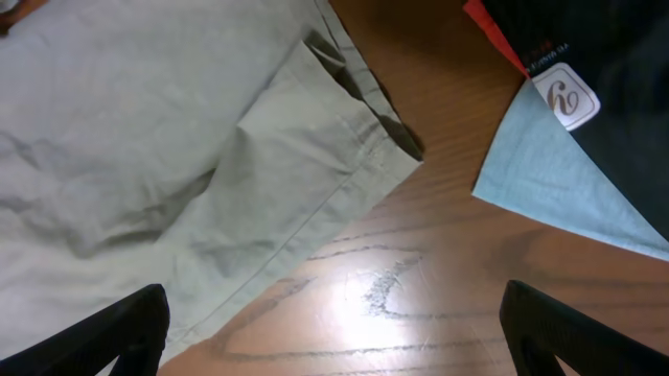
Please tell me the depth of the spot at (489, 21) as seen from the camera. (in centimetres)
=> It's about 19.5 cm away.
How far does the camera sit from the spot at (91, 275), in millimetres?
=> About 287 mm.
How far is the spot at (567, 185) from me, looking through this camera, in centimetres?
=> The depth is 20.5 cm.
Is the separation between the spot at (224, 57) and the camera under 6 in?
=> no
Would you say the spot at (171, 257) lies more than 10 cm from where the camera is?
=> yes
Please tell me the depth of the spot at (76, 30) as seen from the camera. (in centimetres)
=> Roughly 25.0 cm from the viewpoint.
